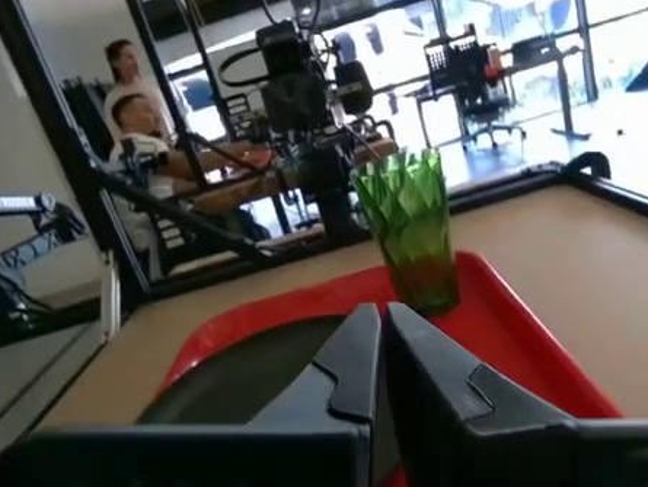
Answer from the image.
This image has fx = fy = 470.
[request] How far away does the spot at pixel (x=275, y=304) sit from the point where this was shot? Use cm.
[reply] 58.8 cm.
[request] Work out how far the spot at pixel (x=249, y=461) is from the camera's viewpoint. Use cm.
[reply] 3.5 cm.
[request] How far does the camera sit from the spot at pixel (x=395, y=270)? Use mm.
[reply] 482 mm.
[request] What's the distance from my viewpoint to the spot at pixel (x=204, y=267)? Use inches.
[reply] 35.9 in.
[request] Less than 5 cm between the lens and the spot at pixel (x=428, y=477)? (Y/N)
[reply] N.
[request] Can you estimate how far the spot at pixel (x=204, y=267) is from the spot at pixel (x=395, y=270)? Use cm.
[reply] 52.4 cm.
